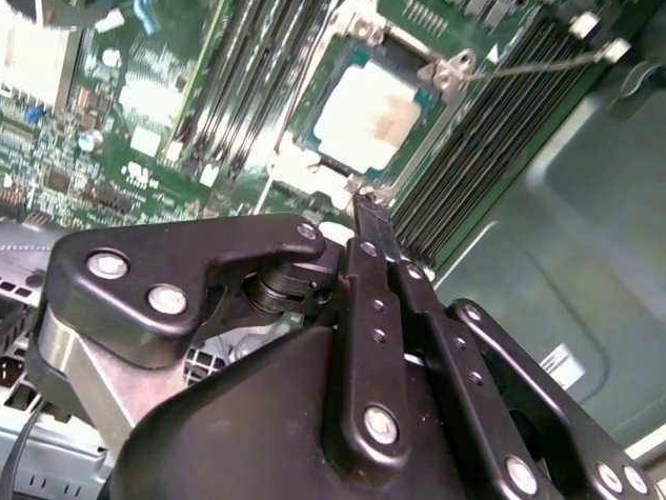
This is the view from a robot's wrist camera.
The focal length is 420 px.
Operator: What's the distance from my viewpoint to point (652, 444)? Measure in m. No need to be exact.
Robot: 0.12m or so.
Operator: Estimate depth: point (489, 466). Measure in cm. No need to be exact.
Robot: Maybe 7cm.
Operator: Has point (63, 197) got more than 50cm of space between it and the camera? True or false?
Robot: False.
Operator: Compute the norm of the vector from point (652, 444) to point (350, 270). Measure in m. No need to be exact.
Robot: Estimated: 0.10m.
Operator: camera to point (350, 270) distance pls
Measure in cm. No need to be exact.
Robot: The camera is 11cm from point (350, 270).
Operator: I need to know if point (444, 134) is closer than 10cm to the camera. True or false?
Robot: False.
